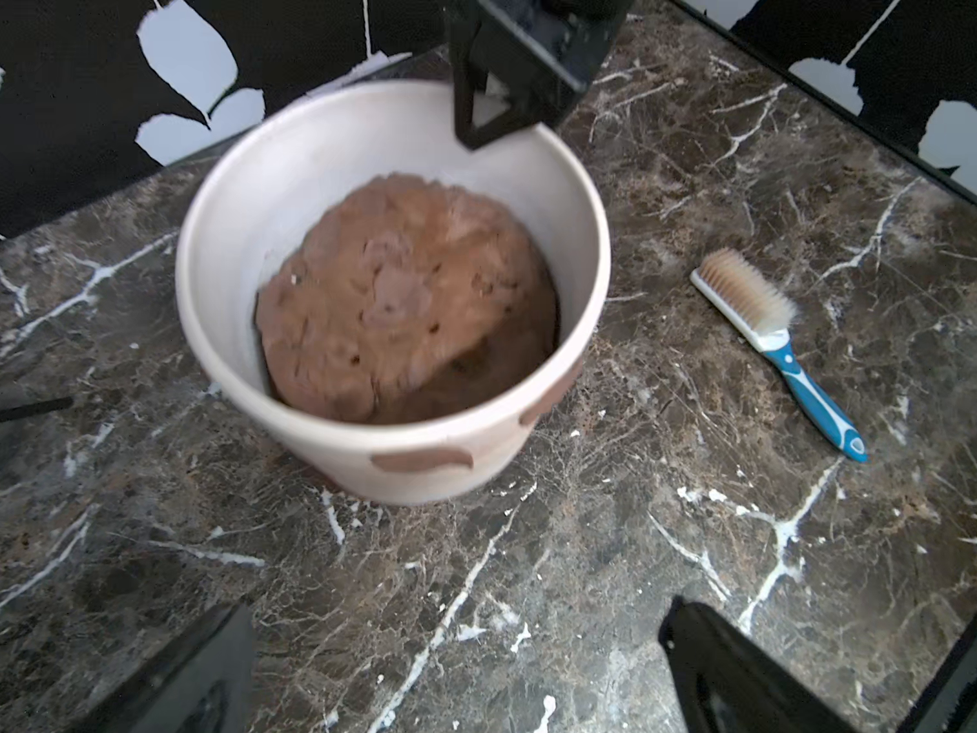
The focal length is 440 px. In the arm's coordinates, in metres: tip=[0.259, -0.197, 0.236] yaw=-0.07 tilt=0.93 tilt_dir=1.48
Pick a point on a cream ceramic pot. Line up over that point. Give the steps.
Cream ceramic pot: at (372, 130)
Spot straight below the gripper: (450, 612)
Gap right in the image ≈ -0.049 m
Gap up in the image ≈ 0.245 m
Image right, in the arm's axes = (cos(yaw), sin(yaw)) = (cos(-0.07), sin(-0.07)) = (0.998, -0.070)
Image up, in the arm's axes = (-sin(yaw), cos(yaw)) = (0.070, 0.998)
Move = gap right * image right + gap up * image up = -0.049 * (0.998, -0.070) + 0.245 * (0.070, 0.998) = (-0.032, 0.248) m
Goal = tip + move = (0.259, -0.197) + (-0.032, 0.248) = (0.227, 0.051) m
Length of the move = sqrt((-0.032)^2 + 0.248^2) = 0.250 m
Lined up to begin with (within 0.02 m)? 0.250 >= 0.02, so no
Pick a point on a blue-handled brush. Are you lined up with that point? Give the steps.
Blue-handled brush: at (759, 310)
Spot straight below the gripper: (450, 612)
Gap right in the image ≈ 0.256 m
Gap up in the image ≈ 0.207 m
Image right, in the arm's axes = (cos(yaw), sin(yaw)) = (cos(-0.07), sin(-0.07)) = (0.998, -0.070)
Image up, in the arm's axes = (-sin(yaw), cos(yaw)) = (0.070, 0.998)
Move = gap right * image right + gap up * image up = 0.256 * (0.998, -0.070) + 0.207 * (0.070, 0.998) = (0.270, 0.189) m
Goal = tip + move = (0.259, -0.197) + (0.270, 0.189) = (0.529, -0.008) m
Length of the move = sqrt(0.270^2 + 0.189^2) = 0.330 m
Lined up (within 0.02 m)? 0.330 >= 0.02, so no
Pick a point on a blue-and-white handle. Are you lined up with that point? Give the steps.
Blue-and-white handle: at (815, 402)
Spot straight below the gripper: (450, 612)
Gap right in the image ≈ 0.295 m
Gap up in the image ≈ 0.140 m
Image right, in the arm's axes = (cos(yaw), sin(yaw)) = (cos(-0.07), sin(-0.07)) = (0.998, -0.070)
Image up, in the arm's axes = (-sin(yaw), cos(yaw)) = (0.070, 0.998)
Move = gap right * image right + gap up * image up = 0.295 * (0.998, -0.070) + 0.140 * (0.070, 0.998) = (0.304, 0.119) m
Goal = tip + move = (0.259, -0.197) + (0.304, 0.119) = (0.563, -0.078) m
Length of the move = sqrt(0.304^2 + 0.119^2) = 0.326 m
Lined up (within 0.02 m)? 0.326 >= 0.02, so no
